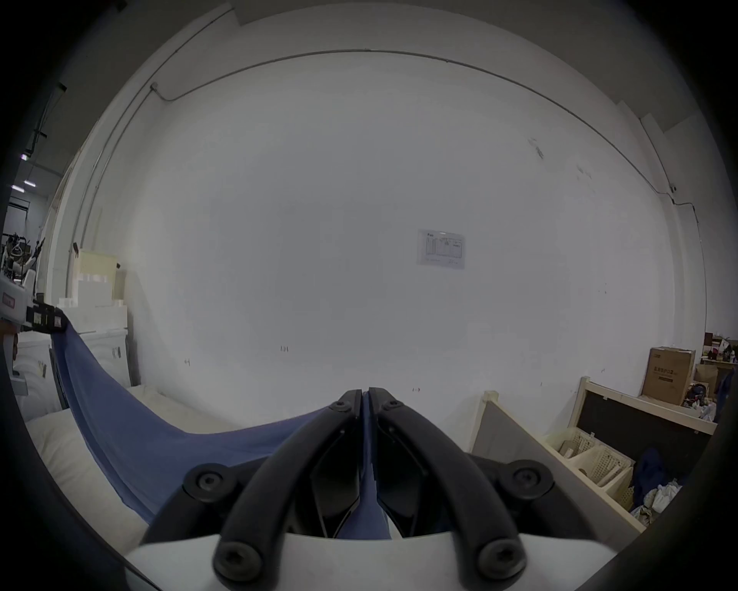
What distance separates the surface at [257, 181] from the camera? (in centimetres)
96.5 cm
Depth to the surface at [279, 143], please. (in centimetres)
97.2 cm
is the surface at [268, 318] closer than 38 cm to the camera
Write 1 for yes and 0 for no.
0
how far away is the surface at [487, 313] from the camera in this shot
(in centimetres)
92.2 cm
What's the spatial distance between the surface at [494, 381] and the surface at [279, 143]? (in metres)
1.704 m
